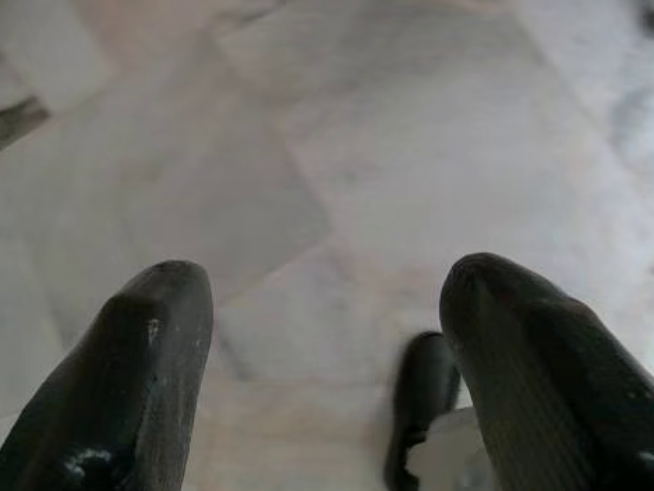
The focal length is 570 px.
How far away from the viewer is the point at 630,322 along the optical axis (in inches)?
27.14

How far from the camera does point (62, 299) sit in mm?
787

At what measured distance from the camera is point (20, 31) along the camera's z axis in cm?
82.3

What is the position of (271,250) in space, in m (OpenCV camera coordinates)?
(-0.072, 0.007, 0.717)

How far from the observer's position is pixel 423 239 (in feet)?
2.314

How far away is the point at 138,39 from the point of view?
82.3 centimetres

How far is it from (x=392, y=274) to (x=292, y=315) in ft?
0.442

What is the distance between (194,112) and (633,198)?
0.585 meters

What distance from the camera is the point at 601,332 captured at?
75mm

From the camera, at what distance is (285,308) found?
705 mm

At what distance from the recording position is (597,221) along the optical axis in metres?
0.701

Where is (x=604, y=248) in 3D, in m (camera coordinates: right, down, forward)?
(0.333, 0.004, 0.698)

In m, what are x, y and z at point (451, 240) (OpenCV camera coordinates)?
(0.151, -0.006, 0.704)

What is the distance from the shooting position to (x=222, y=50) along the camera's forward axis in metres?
0.816

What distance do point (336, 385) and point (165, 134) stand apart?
0.426m

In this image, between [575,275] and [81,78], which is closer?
[575,275]

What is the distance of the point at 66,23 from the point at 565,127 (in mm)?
724

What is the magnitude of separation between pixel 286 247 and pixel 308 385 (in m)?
0.173

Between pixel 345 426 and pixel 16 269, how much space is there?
20.65 inches

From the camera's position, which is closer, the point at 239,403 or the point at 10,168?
the point at 239,403

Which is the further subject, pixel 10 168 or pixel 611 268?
pixel 10 168
